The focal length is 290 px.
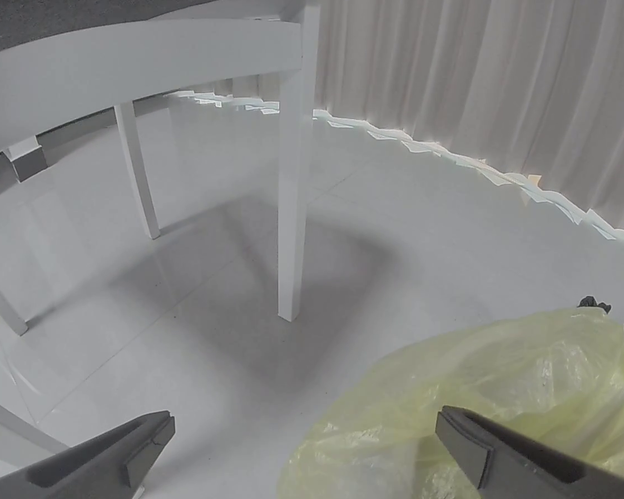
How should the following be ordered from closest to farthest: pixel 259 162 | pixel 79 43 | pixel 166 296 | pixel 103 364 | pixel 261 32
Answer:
pixel 79 43 → pixel 261 32 → pixel 103 364 → pixel 166 296 → pixel 259 162

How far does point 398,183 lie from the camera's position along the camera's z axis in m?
0.89

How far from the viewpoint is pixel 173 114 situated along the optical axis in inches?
56.59

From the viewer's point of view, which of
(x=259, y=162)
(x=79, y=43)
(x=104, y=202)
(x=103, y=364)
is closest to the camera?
(x=79, y=43)

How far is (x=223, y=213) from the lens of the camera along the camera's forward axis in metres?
0.68

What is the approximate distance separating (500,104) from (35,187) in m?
1.77

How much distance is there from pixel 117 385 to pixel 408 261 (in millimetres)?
575

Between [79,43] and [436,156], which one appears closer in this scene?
[79,43]

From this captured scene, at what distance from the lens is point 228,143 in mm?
1061

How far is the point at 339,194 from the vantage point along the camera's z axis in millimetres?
795

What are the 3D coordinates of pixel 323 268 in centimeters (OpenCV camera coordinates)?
(2.3, 3.6, 55.6)

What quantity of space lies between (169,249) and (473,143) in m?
1.19

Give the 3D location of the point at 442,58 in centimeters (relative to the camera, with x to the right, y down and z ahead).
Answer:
(52.4, -76.4, 98.7)

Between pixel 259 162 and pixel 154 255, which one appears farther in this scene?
pixel 259 162

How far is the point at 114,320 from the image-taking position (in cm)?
41.2

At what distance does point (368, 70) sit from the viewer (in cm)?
120.4

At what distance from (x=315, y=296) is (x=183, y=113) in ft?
4.82

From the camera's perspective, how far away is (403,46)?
105.3 cm

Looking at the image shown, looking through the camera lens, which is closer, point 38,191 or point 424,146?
point 38,191

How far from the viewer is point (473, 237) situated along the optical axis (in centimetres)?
70.2

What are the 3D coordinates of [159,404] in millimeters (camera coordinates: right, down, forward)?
(-203, 204, 321)

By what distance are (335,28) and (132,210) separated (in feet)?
3.87

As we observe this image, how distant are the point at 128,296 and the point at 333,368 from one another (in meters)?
0.38
